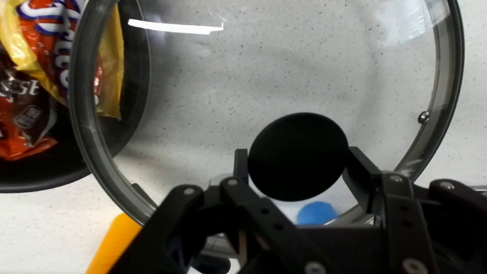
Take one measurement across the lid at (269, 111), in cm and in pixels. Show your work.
Real size: about 28.0 cm
Edges: (70, 111), (453, 111)
Apparent size = 453 - 70 = 383 px
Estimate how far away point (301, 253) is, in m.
0.075
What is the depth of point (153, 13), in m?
0.254
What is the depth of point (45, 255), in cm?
41.1
